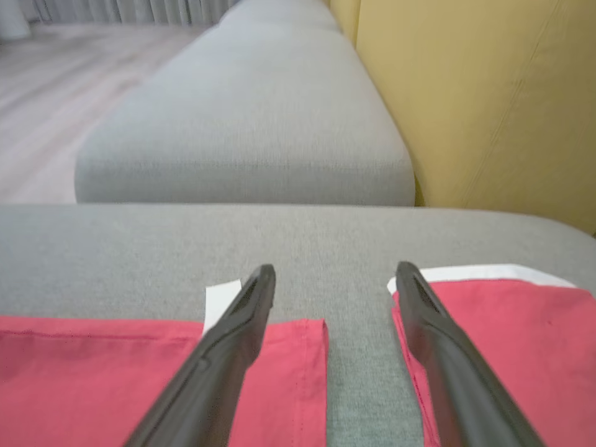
### Does the gap between the lens and the surface at <220, 187> exceed 21cm?
a. Yes
b. No
a.

### Does the gap between the lens and the surface at <466, 136> exceed 30cm?
a. Yes
b. No
a.

### Does the gap between the lens and the surface at <539, 373> exceed 10cm?
a. Yes
b. No
a.

### Does the gap between the lens and the surface at <490, 393> exceed 2cm?
a. Yes
b. No
a.

### Does the gap between the lens and the surface at <277, 66> exceed 40cm?
a. Yes
b. No
a.

